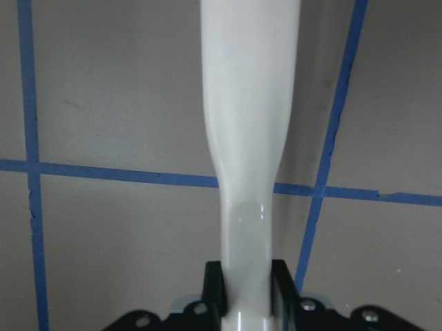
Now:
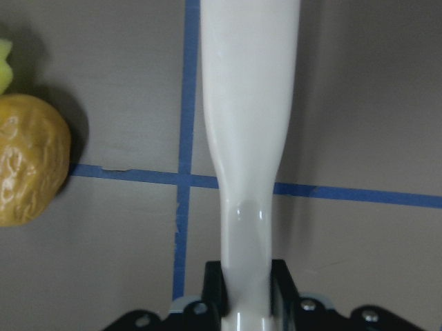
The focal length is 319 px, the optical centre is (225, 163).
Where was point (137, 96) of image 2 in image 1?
out of view
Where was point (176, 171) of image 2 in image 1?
[24, 159]
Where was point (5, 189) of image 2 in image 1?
out of view
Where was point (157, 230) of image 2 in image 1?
[11, 218]
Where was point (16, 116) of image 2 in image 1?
out of view
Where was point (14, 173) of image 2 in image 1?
out of view
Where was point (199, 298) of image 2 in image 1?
on the gripper
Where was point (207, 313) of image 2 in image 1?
on the gripper
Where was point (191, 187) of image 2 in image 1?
[41, 175]
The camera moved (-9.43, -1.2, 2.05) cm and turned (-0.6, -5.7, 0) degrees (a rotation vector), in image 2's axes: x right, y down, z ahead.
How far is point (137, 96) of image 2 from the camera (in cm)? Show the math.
Match in image 1: out of view, so can't triangulate
Estimated depth ~ 22.6 cm
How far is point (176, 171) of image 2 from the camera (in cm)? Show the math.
Match in image 1: (24, 159)
Lens distortion: small
With the camera's turn undone = (24, 159) rotated by (0.6, 5.7, 0) degrees = (66, 156)
Disparity in x = 66 - 176 = -110 px
Pixels from centre = 66 - 225 = -159 px
Depth = (focal length * move right - pixels from centre * move ahead) / disparity = (319 * (-9.43) - (-159) * 2.05) / (-110) = (-3008.17 - (-325.95)) / (-110) = -2682.22 / (-110) = 24.4 cm
